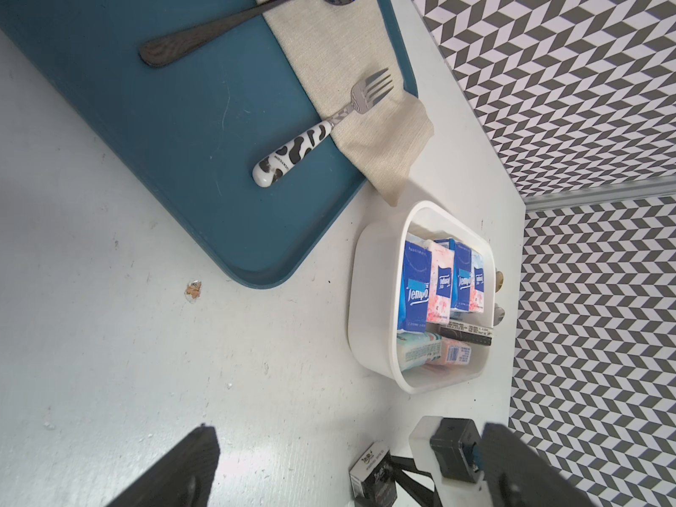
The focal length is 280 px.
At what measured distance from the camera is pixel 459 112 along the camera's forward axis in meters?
0.493

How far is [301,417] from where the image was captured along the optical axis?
244mm

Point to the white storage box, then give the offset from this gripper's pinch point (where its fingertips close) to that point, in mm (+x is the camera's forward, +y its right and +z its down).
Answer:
(362, 307), offset (172, 26, -7)

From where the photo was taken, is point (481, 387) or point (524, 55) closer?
point (524, 55)

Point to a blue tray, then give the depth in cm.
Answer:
(178,154), 17.4 cm

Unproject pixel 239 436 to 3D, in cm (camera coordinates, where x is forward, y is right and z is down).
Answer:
(20.2, -7.3, 12.7)

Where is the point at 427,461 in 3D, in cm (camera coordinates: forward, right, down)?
(25.3, 8.1, 17.7)

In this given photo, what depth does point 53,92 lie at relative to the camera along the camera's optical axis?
0.452ft

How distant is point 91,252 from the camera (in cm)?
14.5

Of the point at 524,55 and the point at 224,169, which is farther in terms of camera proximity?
the point at 524,55

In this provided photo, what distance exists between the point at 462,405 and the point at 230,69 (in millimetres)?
564

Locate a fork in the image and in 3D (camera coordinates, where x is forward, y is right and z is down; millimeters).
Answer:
[328, 127], at (246, -8, -99)

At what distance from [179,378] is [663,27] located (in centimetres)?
67.8

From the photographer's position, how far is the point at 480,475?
0.756ft

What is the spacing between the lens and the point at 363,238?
28.5 centimetres

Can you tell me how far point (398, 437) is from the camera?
1.142 feet

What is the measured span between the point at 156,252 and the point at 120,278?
0.023m

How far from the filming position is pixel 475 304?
0.378 m

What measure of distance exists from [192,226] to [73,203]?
56 millimetres

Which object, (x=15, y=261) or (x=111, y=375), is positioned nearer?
(x=15, y=261)
